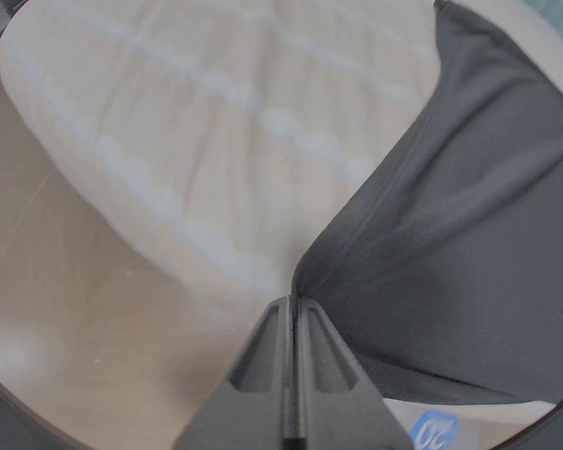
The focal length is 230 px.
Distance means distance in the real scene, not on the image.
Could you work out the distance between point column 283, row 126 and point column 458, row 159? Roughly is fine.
about 11 cm
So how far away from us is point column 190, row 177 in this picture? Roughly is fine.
about 11 cm
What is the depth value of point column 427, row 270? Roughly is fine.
about 11 cm
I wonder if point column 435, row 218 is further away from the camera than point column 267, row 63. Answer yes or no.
no
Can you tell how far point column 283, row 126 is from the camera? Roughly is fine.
about 12 cm
